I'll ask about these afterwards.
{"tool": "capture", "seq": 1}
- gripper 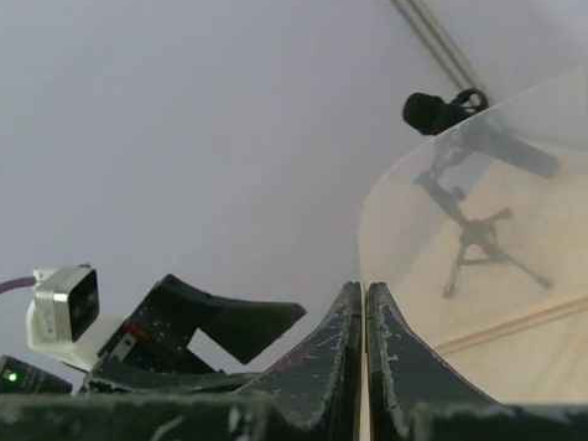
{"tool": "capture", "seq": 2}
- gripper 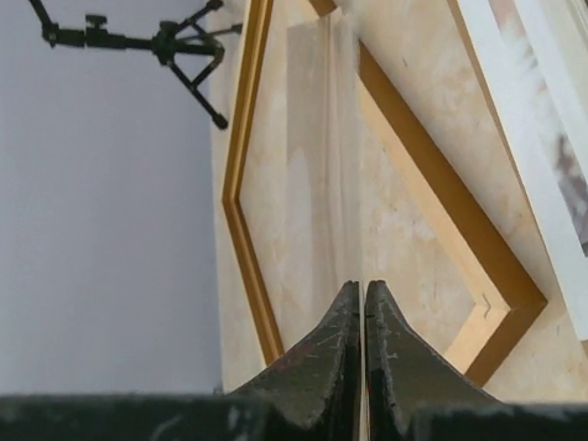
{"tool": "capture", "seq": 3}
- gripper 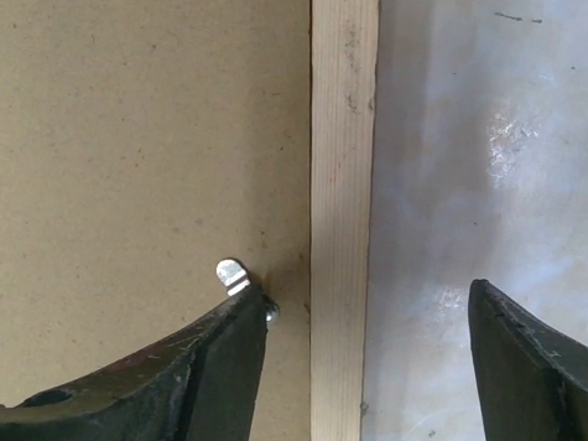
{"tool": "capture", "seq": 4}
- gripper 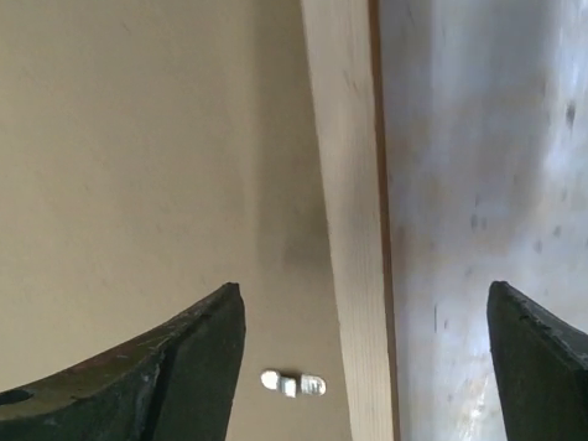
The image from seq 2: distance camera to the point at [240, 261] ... 626 millimetres
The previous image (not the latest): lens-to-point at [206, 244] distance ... 164 millimetres
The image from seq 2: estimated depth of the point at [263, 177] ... 579 millimetres
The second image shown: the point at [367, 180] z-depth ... 349 millimetres
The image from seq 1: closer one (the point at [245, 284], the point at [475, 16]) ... the point at [475, 16]
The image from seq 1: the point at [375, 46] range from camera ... 849 millimetres
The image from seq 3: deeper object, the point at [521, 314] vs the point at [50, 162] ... the point at [50, 162]
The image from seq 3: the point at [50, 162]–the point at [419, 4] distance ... 111 millimetres
